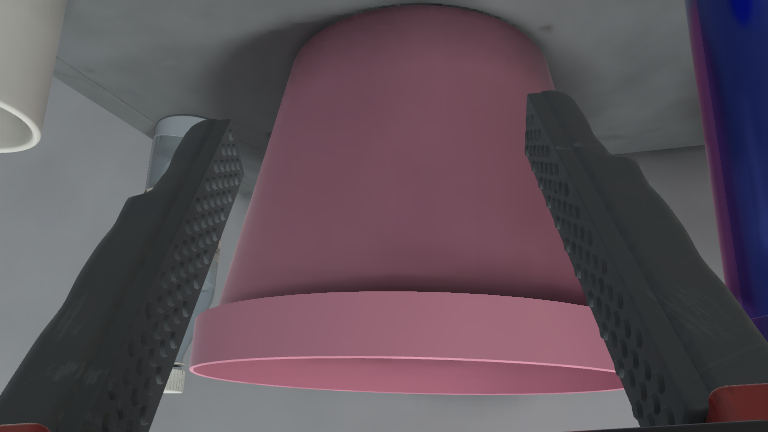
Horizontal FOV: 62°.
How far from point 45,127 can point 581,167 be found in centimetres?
84.2

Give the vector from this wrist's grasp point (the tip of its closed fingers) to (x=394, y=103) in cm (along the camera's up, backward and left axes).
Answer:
(3.7, -16.4, -0.6)

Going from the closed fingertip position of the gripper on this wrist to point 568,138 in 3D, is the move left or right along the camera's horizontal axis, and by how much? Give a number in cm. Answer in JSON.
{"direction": "right", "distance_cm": 4.0}

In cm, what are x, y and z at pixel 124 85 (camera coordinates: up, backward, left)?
(9.5, -46.6, 18.9)

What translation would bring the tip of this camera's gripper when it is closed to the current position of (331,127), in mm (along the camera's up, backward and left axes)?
(26, -170, 27)

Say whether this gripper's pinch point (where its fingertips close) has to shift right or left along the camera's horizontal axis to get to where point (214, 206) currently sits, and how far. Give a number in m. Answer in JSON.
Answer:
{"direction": "left", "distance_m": 0.037}

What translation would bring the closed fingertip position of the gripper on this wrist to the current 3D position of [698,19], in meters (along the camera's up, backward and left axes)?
(0.038, -0.024, -0.095)

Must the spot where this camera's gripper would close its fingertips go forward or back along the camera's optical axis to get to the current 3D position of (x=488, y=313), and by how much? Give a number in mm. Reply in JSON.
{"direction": "forward", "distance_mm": 100}

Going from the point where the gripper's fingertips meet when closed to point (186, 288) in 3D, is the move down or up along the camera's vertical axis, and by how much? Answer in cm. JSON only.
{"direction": "down", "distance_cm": 3.5}

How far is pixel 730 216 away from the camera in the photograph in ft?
0.558

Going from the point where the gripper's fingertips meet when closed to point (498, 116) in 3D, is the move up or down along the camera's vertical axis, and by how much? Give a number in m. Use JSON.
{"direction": "up", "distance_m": 0.031}

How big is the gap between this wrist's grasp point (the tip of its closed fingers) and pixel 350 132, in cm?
16.5

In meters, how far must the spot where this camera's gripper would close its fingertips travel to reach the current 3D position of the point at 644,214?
0.076

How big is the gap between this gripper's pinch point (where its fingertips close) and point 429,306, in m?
0.117

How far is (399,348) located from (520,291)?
6.4 cm

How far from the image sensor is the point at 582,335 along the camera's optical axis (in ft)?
0.923

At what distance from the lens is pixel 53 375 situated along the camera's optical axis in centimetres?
8.9

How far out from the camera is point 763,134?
6.35 inches

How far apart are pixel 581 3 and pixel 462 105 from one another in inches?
3.97

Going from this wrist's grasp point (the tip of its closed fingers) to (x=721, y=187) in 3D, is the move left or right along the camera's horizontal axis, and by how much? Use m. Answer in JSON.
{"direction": "right", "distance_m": 0.094}
